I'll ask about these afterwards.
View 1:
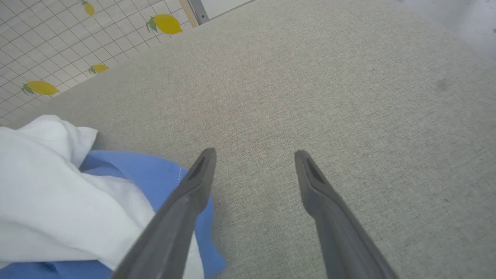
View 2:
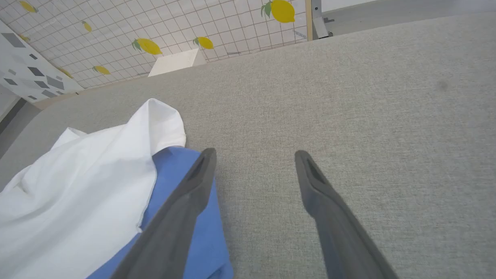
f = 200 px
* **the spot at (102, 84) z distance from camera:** 41 in.
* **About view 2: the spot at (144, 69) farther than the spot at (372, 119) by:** 29 in.
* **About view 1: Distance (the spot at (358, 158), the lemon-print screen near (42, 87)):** 44 in.
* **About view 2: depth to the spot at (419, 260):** 5 in.
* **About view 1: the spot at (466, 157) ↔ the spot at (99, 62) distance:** 40 in.
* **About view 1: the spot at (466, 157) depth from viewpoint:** 6 in.
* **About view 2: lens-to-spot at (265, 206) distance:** 7 in.
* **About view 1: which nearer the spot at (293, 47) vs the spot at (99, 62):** The spot at (293, 47).
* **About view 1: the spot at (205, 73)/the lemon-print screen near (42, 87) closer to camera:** The spot at (205, 73).
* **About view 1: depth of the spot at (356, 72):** 8 in.
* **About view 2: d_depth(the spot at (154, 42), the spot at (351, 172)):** 25 in.
